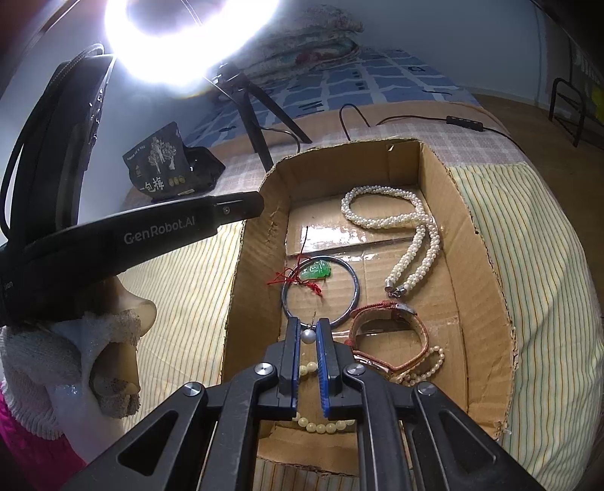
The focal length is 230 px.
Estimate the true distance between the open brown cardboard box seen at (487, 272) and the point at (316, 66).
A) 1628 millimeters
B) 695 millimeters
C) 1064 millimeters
C
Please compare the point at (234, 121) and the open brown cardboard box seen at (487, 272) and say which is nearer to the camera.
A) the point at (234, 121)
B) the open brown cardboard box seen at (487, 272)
B
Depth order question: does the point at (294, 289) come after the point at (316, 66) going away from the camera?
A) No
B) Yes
A
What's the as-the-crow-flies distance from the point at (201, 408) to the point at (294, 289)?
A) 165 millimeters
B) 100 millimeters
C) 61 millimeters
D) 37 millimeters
A
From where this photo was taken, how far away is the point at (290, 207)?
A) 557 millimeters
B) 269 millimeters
B
